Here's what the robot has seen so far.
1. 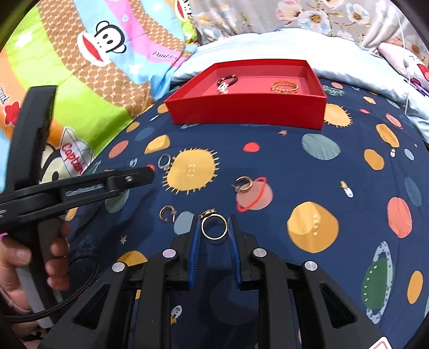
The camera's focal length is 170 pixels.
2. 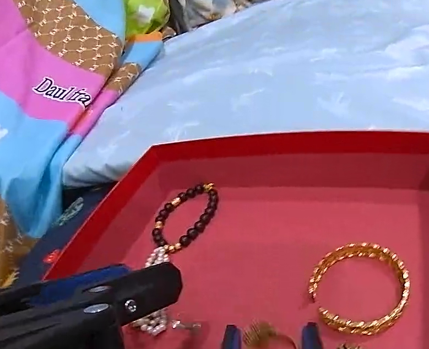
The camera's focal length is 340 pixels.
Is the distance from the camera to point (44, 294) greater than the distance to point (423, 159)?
No
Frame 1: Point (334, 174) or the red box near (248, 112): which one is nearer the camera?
Point (334, 174) is nearer.
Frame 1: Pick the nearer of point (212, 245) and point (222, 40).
Looks like point (212, 245).
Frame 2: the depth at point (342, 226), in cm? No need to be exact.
About 21 centimeters.
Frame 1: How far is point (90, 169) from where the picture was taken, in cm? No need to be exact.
The depth is 28 centimeters.
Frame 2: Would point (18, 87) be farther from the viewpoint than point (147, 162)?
Yes
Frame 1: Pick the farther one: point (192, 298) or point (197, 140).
Point (197, 140) is farther.
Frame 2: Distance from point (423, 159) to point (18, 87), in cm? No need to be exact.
They're about 54 centimeters apart.
